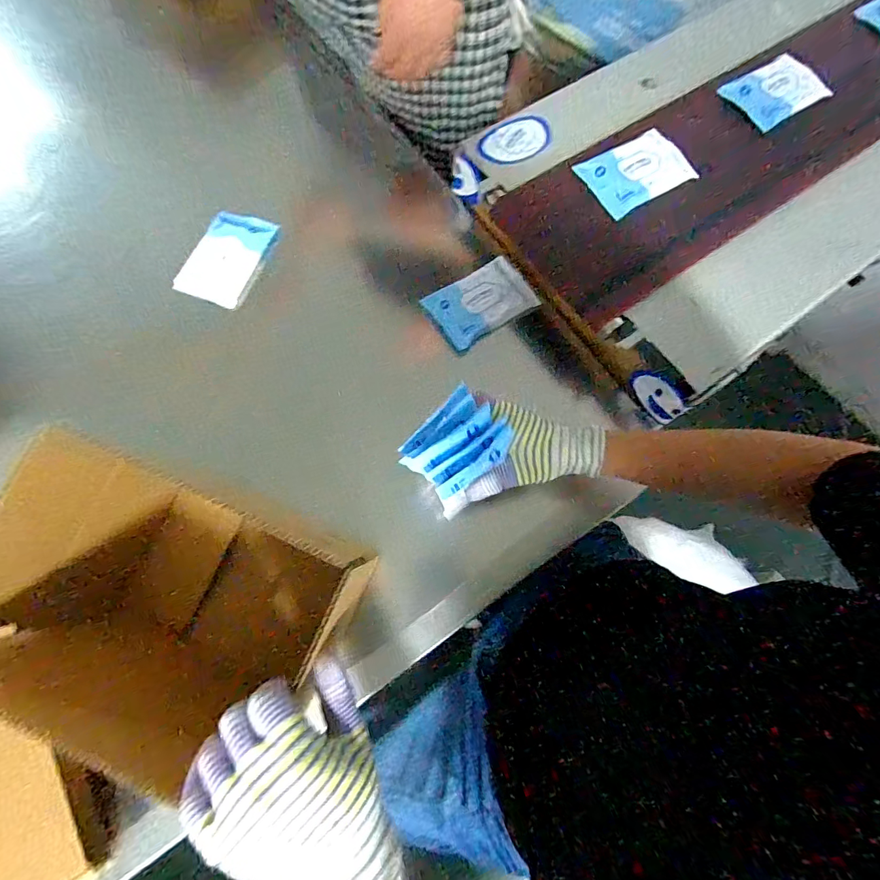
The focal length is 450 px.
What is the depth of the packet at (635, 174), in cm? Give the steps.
Edges: (592, 196), (679, 149)
Real size ≈ 12.3 cm
Size in pixels = √((679 − 592)² + (196 − 149)²) = 99 px
Distance from the camera = focal length × real size ÷ size in pixels = 450 × 12.3 ÷ 99 = 55.9 cm
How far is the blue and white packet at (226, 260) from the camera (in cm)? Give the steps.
Edges: (250, 215), (203, 301)
Real size ≈ 13.1 cm
Size in pixels = √((250 − 203)² + (301 − 215)²) = 98 px
Distance from the camera = focal length × real size ÷ size in pixels = 450 × 13.1 ÷ 98 = 60.2 cm
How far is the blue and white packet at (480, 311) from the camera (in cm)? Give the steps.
Edges: (437, 329), (521, 275)
Real size ≈ 13.0 cm
Size in pixels = √((521 − 437)² + (329 − 275)²) = 100 px
Distance from the camera = focal length × real size ÷ size in pixels = 450 × 13.0 ÷ 100 = 58.5 cm
